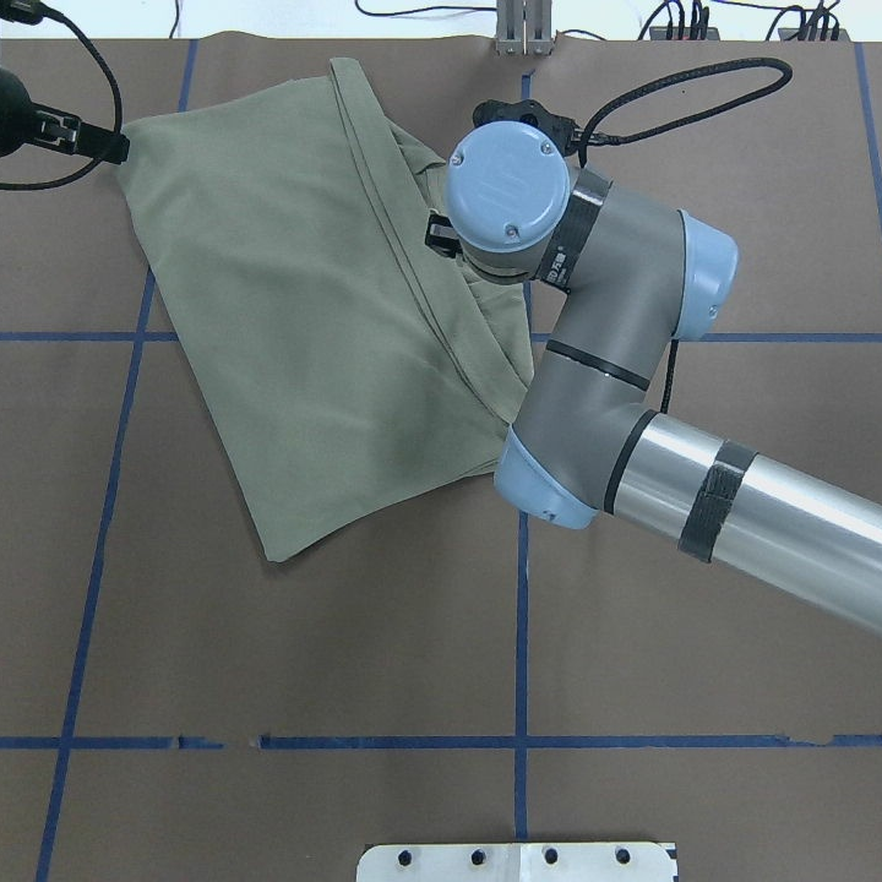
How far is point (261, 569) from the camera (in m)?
0.811
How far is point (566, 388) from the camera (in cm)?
55.2
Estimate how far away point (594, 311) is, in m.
0.548
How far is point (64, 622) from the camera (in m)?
0.789
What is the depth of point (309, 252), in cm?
91.2
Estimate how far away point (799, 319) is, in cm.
90.8
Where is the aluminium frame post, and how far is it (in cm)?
(523, 26), 99.0 cm
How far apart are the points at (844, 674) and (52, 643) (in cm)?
72.8
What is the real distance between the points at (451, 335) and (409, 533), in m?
0.212
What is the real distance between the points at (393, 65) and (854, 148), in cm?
55.1
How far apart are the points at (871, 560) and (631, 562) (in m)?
0.344
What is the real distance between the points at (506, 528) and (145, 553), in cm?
34.5
